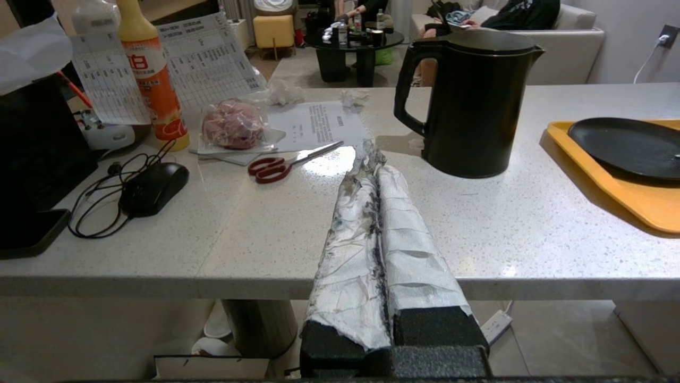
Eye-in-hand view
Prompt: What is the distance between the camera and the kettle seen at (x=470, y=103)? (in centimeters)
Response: 47.5 cm

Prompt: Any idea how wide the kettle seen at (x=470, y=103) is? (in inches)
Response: 7.1 in

